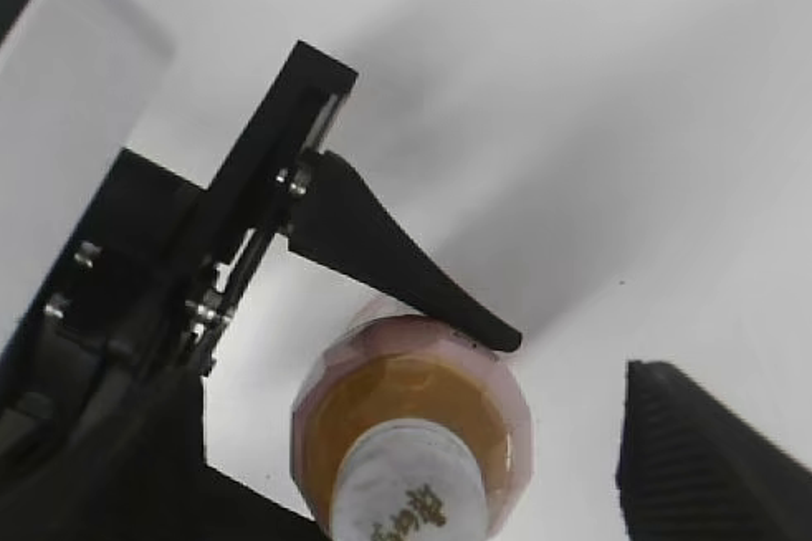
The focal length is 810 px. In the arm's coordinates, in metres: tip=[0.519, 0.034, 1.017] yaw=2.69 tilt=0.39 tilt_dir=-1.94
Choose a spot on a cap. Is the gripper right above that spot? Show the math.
Cap: pixel (406, 515)
Spot straight below the gripper: (425, 348)
Gap right in the image ≈ -0.003 m
Gap up in the image ≈ -0.023 m
Image right, in the arm's axes = (cos(yaw), sin(yaw)) = (cos(2.69), sin(2.69)) = (-0.900, 0.436)
Image up, in the arm's axes = (-sin(yaw), cos(yaw)) = (-0.436, -0.900)
Move = gap right × image right + gap up × image up = -0.003 × (-0.900, 0.436) + (-0.023) × (-0.436, -0.900) = (0.013, 0.019) m
Goal = tip + move = (0.519, 0.034) + (0.013, 0.019) = (0.532, 0.053) m
Distance to move = √(0.013² + 0.019²) = 0.023 m
Lined up (within 0.02 m)? 0.023 ≥ 0.02, so no
